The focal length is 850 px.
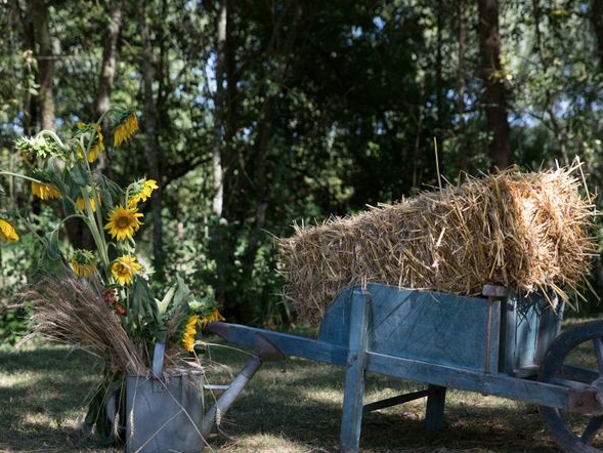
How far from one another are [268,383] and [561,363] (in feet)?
8.77

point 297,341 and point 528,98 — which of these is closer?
point 297,341

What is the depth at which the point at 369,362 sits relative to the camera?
3866mm

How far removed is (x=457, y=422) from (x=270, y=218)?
5.94 m

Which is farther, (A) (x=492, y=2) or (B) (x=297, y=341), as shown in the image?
(A) (x=492, y=2)

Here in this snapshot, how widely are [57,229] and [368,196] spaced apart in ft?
27.4

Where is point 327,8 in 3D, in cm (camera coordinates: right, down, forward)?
(33, -283, 1103)

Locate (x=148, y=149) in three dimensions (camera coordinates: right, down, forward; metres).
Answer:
(-1.68, -0.85, 9.36)

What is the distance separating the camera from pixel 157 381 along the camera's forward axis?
3.87m

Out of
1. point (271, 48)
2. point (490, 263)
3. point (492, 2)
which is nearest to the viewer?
point (490, 263)

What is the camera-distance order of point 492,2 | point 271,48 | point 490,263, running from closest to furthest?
point 490,263, point 492,2, point 271,48

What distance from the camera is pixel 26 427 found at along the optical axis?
14.9ft

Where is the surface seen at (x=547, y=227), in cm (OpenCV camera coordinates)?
(107, 0, 368)

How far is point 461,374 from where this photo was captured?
3.57m

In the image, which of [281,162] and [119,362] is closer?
[119,362]

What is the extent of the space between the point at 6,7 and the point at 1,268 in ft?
9.56

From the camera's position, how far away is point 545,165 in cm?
1227

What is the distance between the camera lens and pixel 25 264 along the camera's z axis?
30.1 ft

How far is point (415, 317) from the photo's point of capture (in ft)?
12.4

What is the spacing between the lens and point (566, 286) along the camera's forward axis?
390cm

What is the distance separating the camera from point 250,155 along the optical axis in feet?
34.8

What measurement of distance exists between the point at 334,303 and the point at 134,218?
3.38 feet

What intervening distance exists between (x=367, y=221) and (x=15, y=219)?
5.51 ft
